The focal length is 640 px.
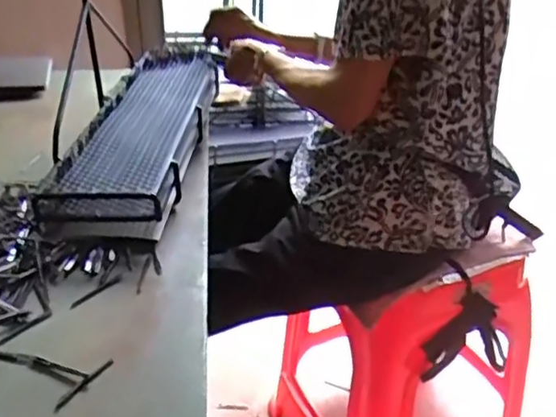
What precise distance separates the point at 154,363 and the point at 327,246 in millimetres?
355

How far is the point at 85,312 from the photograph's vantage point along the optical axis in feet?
2.158

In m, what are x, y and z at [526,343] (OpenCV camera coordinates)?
(0.413, 0.224, 1.055)

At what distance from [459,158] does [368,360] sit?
0.349 metres

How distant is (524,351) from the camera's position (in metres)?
1.059

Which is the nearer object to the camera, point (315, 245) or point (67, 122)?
point (315, 245)

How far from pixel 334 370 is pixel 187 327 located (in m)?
0.816

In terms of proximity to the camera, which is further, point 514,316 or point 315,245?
point 514,316

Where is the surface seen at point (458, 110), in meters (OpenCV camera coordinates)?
(0.236, -0.128, 0.832)

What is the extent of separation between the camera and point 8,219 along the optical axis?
772 mm

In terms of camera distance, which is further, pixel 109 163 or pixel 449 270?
pixel 449 270

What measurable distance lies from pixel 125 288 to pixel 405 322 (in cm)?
44.7

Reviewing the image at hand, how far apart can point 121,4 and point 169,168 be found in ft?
5.163

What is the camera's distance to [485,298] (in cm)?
96.7

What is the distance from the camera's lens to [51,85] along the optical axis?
1301mm

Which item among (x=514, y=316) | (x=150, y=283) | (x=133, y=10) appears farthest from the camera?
(x=133, y=10)

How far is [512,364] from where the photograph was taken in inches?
41.58

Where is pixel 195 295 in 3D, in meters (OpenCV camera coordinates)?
(-0.088, 0.093, 0.685)

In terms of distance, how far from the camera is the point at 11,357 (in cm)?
59.4

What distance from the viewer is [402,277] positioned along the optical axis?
904 mm

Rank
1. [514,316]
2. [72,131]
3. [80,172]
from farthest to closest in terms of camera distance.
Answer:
1. [72,131]
2. [514,316]
3. [80,172]

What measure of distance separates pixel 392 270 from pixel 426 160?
16.1 cm

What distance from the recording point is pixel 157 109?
1.015m
